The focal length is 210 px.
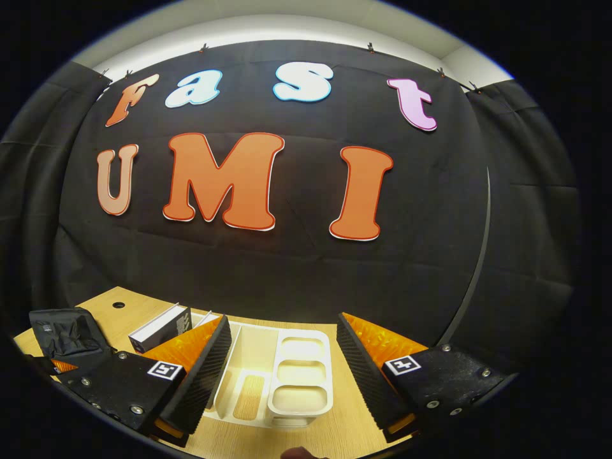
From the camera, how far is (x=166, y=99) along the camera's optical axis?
44.1 cm

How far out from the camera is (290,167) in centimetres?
51.4

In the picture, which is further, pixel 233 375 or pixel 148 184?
pixel 148 184

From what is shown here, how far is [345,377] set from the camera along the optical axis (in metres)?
0.39

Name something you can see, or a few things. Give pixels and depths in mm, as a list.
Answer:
- cream bookshelf (282, 375): 243 mm

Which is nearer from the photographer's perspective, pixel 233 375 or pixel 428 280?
pixel 233 375

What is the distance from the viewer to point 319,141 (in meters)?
0.50

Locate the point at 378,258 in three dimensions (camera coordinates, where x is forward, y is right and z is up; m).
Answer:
(0.599, 0.225, -0.098)

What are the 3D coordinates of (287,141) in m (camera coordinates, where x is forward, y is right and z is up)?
(0.498, -0.041, 0.265)

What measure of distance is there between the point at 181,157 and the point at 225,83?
31.3cm

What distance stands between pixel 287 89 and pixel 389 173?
402 mm

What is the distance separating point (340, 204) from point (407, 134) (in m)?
0.34

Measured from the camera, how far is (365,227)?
56.8 cm

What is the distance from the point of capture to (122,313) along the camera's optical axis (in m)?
0.44

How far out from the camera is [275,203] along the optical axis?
1.757ft

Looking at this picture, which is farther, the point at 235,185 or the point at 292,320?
the point at 292,320

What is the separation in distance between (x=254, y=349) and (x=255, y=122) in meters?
0.64

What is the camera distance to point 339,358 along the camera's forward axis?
1.528 ft
